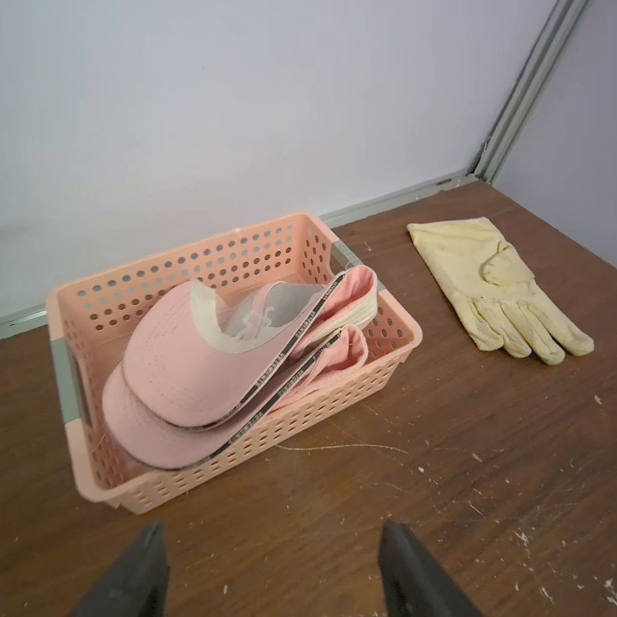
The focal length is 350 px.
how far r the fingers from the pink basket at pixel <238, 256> 0.341 meters
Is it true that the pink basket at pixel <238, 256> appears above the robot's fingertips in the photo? yes
